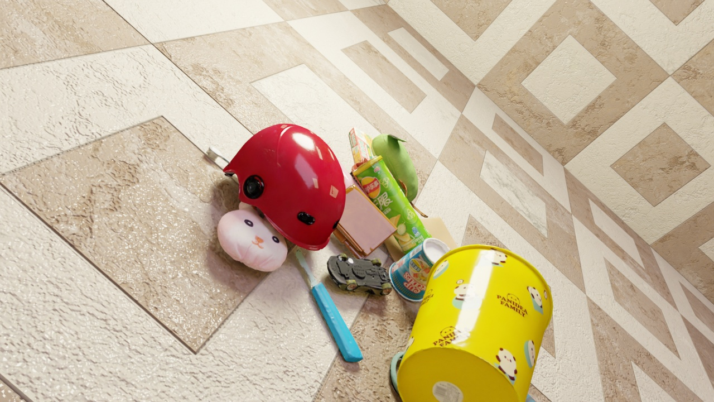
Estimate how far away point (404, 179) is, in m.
1.18
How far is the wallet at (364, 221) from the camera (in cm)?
100.4
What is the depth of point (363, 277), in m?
0.92
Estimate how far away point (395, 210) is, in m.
1.06
